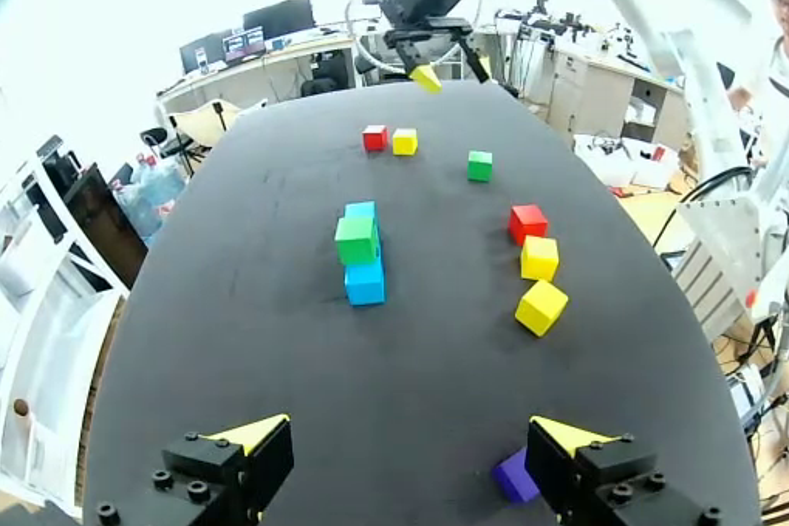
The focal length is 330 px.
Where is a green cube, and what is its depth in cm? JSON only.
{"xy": [356, 234], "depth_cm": 25.9}
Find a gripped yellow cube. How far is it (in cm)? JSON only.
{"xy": [404, 140], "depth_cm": 43.0}
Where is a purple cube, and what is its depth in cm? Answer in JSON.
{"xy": [511, 474], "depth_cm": 17.2}
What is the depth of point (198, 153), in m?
1.771
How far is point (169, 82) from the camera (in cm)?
184.7
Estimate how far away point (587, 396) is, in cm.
22.7
